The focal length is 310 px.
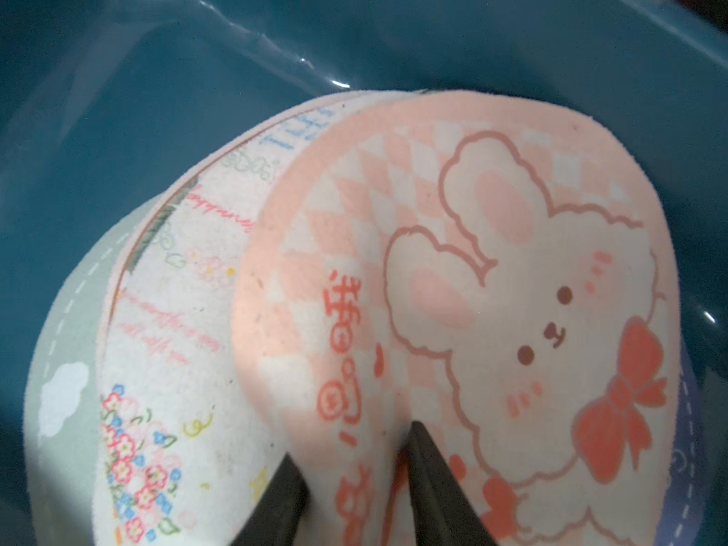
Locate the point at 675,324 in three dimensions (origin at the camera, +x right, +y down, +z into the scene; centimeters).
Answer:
(12.1, 1.9, 11.9)

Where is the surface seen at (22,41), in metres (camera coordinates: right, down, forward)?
(-0.124, -0.079, 0.110)

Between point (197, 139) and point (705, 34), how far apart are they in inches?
6.50

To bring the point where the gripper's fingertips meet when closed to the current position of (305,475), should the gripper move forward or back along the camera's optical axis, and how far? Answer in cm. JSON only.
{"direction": "back", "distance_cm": 2.0}

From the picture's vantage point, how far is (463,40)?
105 millimetres

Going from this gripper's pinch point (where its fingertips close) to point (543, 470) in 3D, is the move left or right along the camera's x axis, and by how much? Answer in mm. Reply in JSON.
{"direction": "right", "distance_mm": 59}

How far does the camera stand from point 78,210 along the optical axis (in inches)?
4.86

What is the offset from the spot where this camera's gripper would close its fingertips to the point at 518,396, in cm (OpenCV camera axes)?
(5.2, -1.0, 0.9)

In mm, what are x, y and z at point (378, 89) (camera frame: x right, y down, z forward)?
(6, -76, 135)

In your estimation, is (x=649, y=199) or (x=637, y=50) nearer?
(x=637, y=50)

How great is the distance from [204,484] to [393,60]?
15.4cm

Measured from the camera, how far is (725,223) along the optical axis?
112 millimetres

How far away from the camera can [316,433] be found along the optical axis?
0.267ft

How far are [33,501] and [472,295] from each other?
6.72 inches

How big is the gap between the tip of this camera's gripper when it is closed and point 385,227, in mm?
64

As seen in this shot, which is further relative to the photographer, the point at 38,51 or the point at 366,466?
the point at 38,51

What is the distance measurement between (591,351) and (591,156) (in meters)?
0.065

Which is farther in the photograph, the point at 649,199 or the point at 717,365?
the point at 717,365

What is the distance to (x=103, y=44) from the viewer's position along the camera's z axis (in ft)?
0.417

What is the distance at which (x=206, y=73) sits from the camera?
0.131m

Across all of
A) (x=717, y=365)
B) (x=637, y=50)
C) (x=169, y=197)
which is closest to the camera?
(x=637, y=50)

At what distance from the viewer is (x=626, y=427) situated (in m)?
0.110

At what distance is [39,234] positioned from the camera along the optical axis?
0.399ft

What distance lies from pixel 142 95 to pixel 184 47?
0.026 meters

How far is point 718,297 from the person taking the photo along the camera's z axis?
0.137 meters

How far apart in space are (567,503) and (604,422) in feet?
0.094

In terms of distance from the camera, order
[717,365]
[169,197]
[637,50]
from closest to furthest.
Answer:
[637,50] → [169,197] → [717,365]
